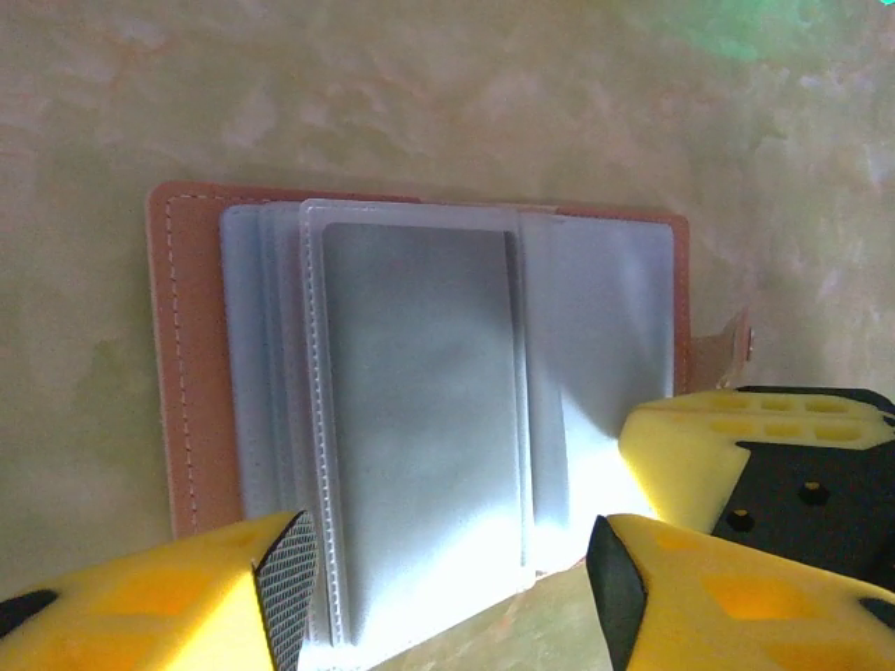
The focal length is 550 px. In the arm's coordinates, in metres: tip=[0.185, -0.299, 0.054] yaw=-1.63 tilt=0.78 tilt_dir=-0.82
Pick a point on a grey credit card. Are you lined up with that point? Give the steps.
Grey credit card: at (420, 406)
Spot straight below the gripper: (389, 478)
Gap right in the picture ≈ 0.007 m
Gap up in the picture ≈ 0.015 m
Picture right, in the arm's axes = (cos(yaw), sin(yaw)) = (cos(-1.63), sin(-1.63)) = (-0.059, -0.998)
Picture up, in the arm's axes = (-sin(yaw), cos(yaw)) = (0.998, -0.059)
Move = gap right * picture right + gap up * picture up = 0.007 * (-0.059, -0.998) + 0.015 * (0.998, -0.059) = (0.015, -0.008) m
Target = tip + move = (0.185, -0.299) + (0.015, -0.008) = (0.200, -0.307) m
Distance to move = sqrt(0.015^2 + (-0.008)^2) = 0.017 m
Lined up (within 0.02 m)? 0.017 < 0.02, so yes
